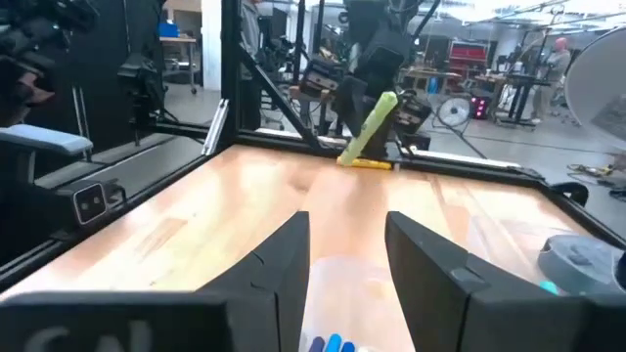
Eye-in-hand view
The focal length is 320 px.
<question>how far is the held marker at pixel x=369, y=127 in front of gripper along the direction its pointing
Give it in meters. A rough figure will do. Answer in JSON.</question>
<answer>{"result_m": 0.30}</answer>
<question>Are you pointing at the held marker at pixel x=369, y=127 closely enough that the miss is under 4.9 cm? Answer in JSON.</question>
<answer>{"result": false}</answer>
